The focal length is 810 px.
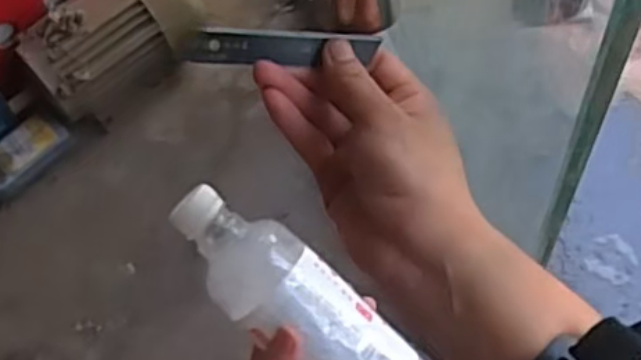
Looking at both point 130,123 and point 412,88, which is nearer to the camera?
point 412,88

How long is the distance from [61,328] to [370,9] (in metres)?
0.921

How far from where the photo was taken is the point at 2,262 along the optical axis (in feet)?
4.090

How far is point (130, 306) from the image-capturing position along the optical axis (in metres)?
1.187

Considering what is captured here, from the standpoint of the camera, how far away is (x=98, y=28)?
1204mm

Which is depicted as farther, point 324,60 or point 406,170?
point 324,60

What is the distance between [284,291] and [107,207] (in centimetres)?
83.2

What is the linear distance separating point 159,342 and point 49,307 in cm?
17.2

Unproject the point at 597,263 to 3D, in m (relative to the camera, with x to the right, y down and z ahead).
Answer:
(0.374, 0.111, 1.129)

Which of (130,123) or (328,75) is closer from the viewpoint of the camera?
(328,75)

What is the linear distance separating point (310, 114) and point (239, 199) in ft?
2.942

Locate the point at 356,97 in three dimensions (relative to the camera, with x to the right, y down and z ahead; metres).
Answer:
(0.017, -0.039, 0.386)

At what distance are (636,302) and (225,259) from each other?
2.503 feet

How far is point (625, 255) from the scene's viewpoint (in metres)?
1.145

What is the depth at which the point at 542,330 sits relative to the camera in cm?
33.2

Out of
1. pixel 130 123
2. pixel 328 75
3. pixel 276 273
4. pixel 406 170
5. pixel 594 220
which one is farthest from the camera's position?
pixel 130 123

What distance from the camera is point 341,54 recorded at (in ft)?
1.341

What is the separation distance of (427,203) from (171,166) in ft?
3.185

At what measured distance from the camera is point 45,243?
1254 mm

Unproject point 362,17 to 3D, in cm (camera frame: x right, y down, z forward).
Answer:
(2.2, -8.5, 41.8)

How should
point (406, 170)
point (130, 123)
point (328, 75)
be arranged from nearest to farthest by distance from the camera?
1. point (406, 170)
2. point (328, 75)
3. point (130, 123)

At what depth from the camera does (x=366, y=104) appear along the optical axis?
0.379 m

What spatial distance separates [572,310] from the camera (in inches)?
13.32
